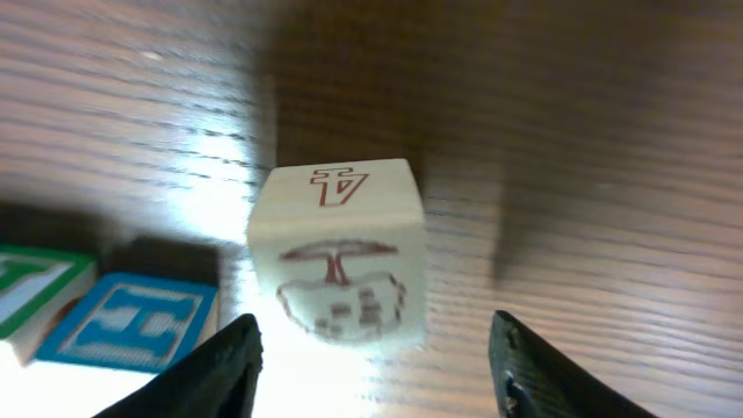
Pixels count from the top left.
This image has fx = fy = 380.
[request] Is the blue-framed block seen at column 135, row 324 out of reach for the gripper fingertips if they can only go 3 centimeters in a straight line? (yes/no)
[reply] Yes
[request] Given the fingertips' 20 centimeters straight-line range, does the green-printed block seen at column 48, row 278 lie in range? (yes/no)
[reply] Yes
